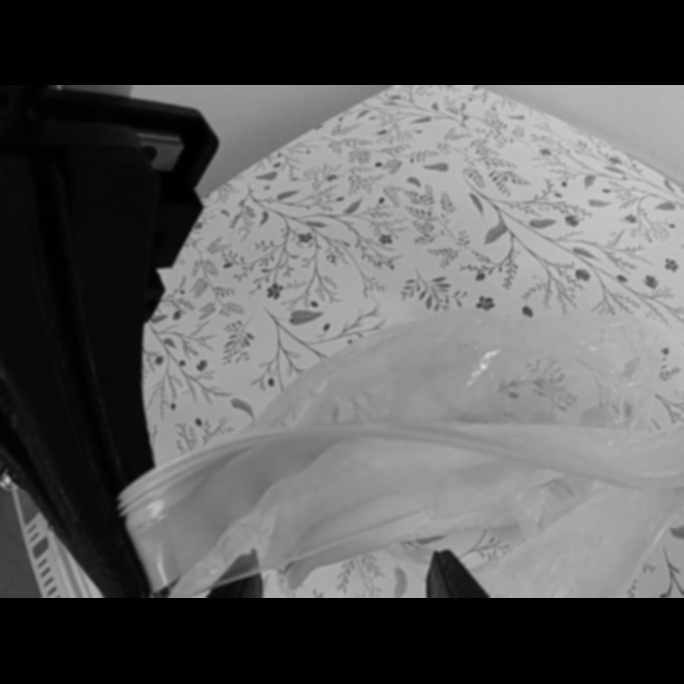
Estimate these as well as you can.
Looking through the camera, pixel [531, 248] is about 390 mm away.
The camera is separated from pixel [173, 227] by 112 mm.
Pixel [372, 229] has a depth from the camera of 448 mm.
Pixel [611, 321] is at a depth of 330 mm.
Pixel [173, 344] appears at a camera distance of 428 mm.
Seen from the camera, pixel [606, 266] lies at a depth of 359 mm.
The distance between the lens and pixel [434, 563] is 85 mm.
